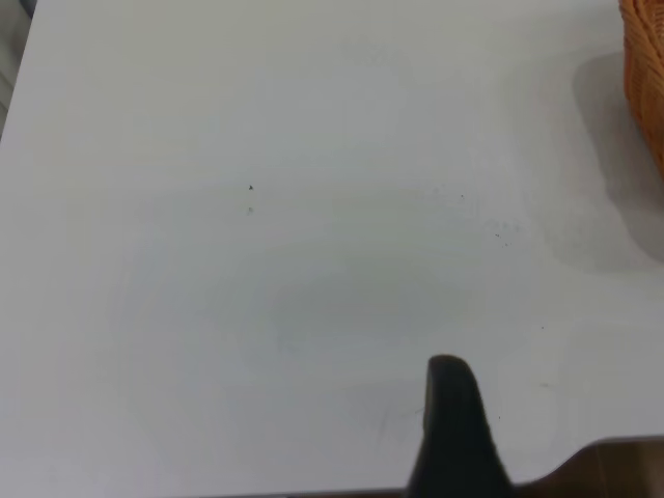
depth at point 70,286:
43 cm
point 274,434 depth from viewpoint:
38 cm
point 312,326 depth from viewpoint:
42 cm
sensor-to-point 160,333 distance:
41 cm
farthest of point 29,276 and point 248,115:
point 248,115
estimated 3D distance, point 274,434 to point 160,333:
10 cm
